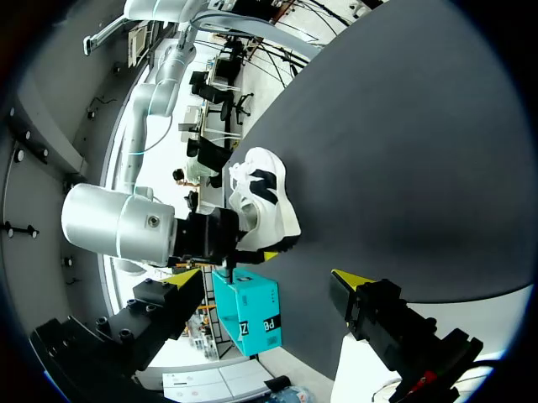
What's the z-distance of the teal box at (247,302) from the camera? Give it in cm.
52.2
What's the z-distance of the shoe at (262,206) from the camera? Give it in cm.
34.3
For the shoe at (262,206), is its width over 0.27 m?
no
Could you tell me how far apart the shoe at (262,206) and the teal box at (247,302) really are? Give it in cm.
37.0
